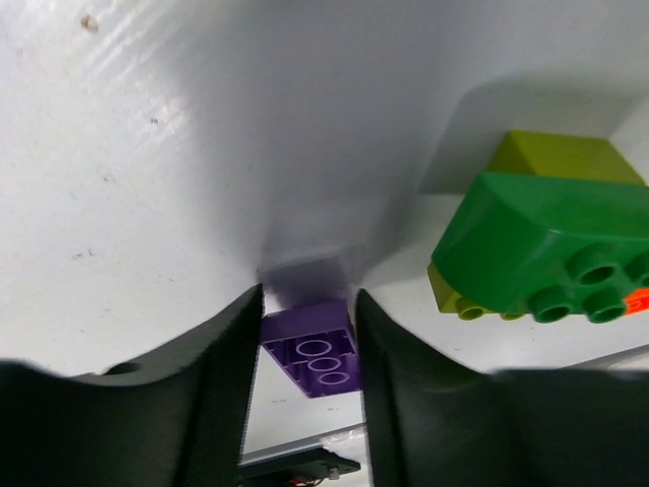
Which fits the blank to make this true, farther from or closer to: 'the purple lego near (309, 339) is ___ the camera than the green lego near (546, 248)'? farther from
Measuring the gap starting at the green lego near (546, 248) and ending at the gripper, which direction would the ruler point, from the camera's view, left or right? left
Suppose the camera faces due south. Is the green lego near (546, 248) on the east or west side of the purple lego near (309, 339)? west
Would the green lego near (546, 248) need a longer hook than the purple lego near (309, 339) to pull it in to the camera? no
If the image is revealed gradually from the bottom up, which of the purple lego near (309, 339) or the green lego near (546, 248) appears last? the green lego
